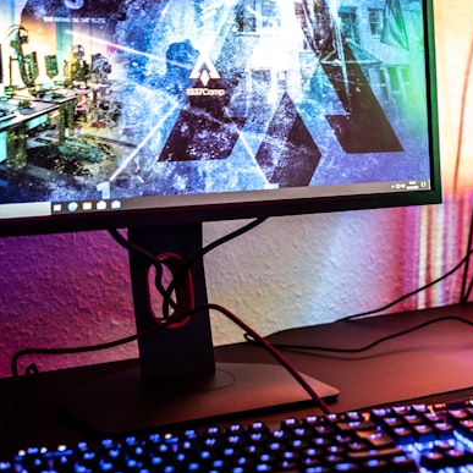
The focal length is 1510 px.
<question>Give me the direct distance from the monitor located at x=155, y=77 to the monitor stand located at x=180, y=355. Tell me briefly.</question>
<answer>Somewhere around 29 centimetres.</answer>
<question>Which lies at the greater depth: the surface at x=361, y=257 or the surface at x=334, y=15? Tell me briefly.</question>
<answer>The surface at x=361, y=257.</answer>
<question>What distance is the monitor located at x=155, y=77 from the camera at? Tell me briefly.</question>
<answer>I'd estimate 149 centimetres.</answer>
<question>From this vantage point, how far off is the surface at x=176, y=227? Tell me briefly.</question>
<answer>Looks like 153 centimetres.</answer>
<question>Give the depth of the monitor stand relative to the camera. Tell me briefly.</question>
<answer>Its depth is about 154 centimetres.</answer>
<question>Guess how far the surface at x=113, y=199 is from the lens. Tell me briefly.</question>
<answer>The camera is 146 centimetres from the surface at x=113, y=199.</answer>
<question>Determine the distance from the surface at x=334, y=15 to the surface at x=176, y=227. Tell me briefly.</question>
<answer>roughly 28 centimetres</answer>
